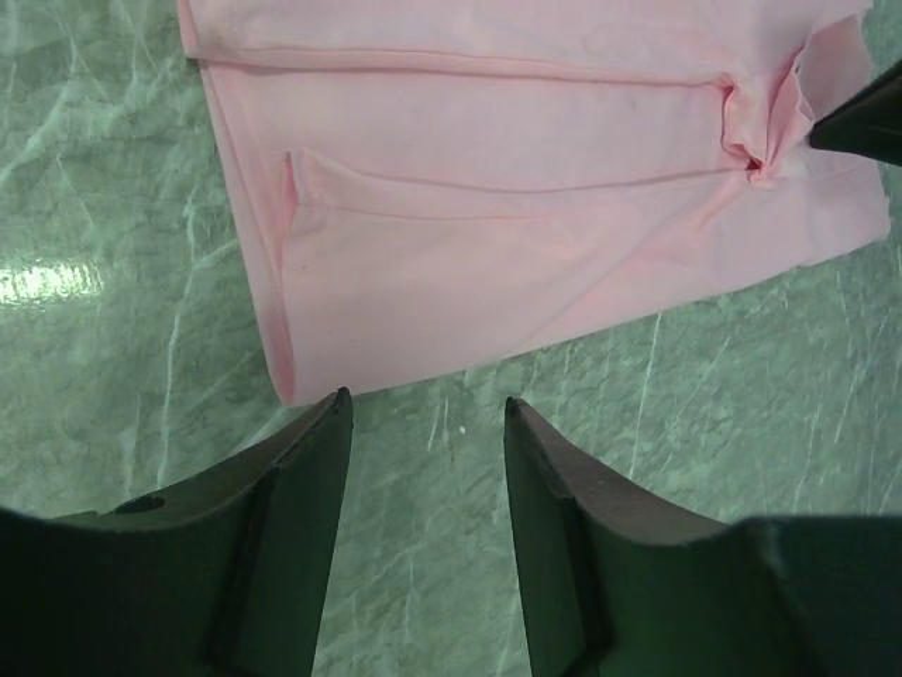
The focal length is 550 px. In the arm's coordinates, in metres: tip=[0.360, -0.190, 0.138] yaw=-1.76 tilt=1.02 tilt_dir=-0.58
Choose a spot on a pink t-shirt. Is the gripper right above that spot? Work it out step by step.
Pink t-shirt: at (471, 182)
Going straight down, the gripper lands at: (298, 385)
Error right in the picture: about 0.088 m
Error up in the picture: about 0.108 m
Picture right, in the arm's axes = (cos(yaw), sin(yaw)) = (cos(-1.76), sin(-1.76)) = (-0.188, -0.982)
Picture up, in the arm's axes = (-sin(yaw), cos(yaw)) = (0.982, -0.188)
Move = error right * picture right + error up * picture up = 0.088 * (-0.188, -0.982) + 0.108 * (0.982, -0.188) = (0.090, -0.107) m
New position = tip + move = (0.360, -0.190) + (0.090, -0.107) = (0.450, -0.297) m
Distance to move = sqrt(0.090^2 + (-0.107)^2) = 0.140 m
Lined up (within 0.02 m)? 0.140 >= 0.02, so no
